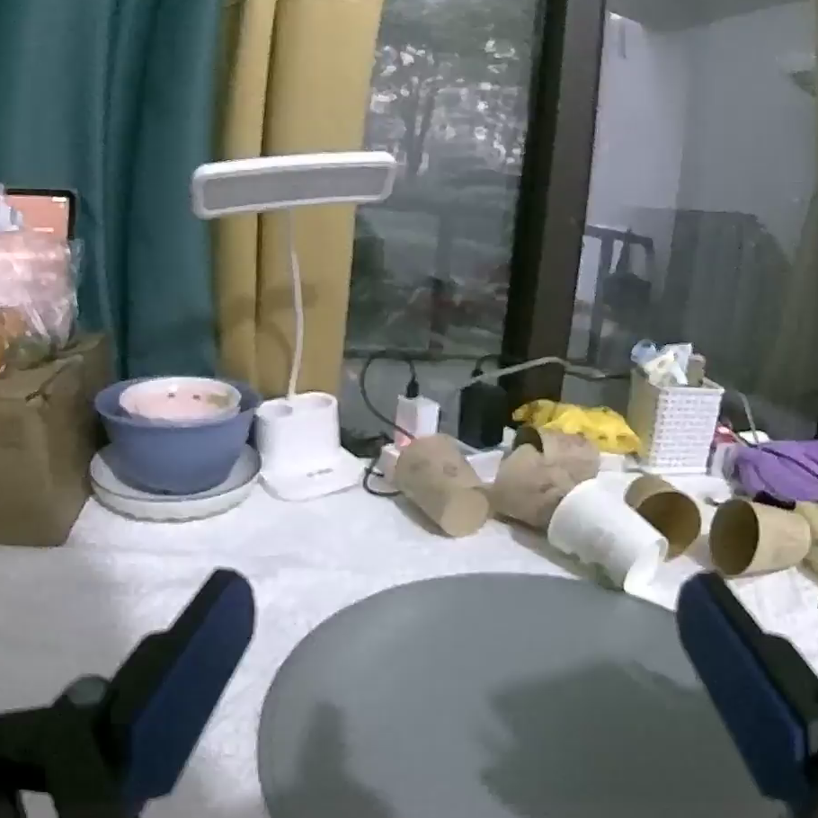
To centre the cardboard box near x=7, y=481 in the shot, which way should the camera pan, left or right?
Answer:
Left
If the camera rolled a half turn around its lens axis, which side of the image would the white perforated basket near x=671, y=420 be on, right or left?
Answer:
Left
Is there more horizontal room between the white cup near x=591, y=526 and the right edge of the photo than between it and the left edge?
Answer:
No
